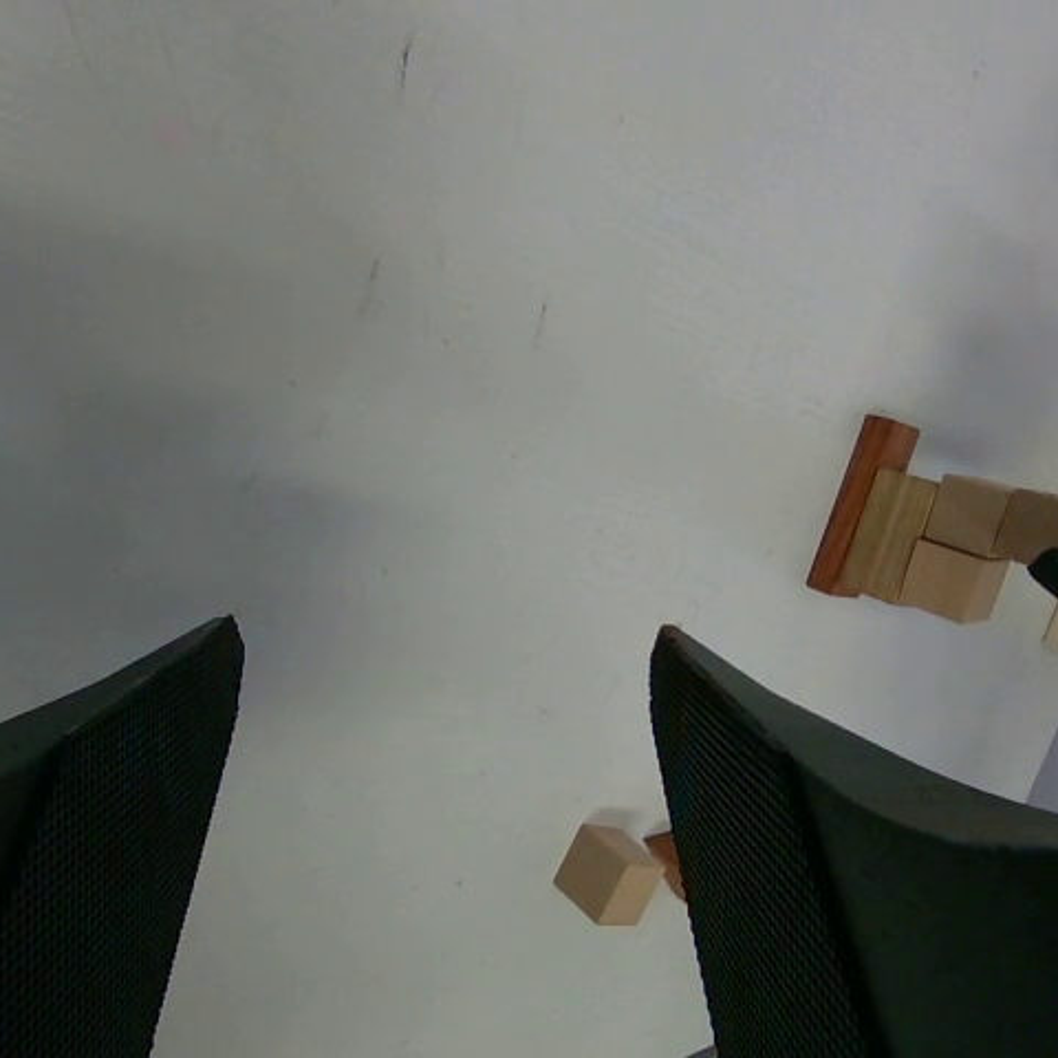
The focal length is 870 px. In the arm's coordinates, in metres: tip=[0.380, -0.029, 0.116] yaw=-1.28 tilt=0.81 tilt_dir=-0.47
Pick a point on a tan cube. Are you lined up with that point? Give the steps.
Tan cube: pixel (611, 876)
Going straight down, the gripper lands at: (218, 490)
Gap right in the picture: about 0.147 m
Gap up in the picture: about -0.188 m
Picture right, in the arm's axes = (cos(yaw), sin(yaw)) = (cos(-1.28), sin(-1.28)) = (0.287, -0.958)
Picture up, in the arm's axes = (-sin(yaw), cos(yaw)) = (0.958, 0.287)
Move = gap right * picture right + gap up * picture up = 0.147 * (0.287, -0.958) + (-0.188) * (0.958, 0.287) = (-0.138, -0.195) m
Target = tip + move = (0.380, -0.029) + (-0.138, -0.195) = (0.242, -0.224) m
Length of the move = sqrt((-0.138)^2 + (-0.195)^2) = 0.239 m
Lined up (within 0.02 m)? 0.239 >= 0.02, so no
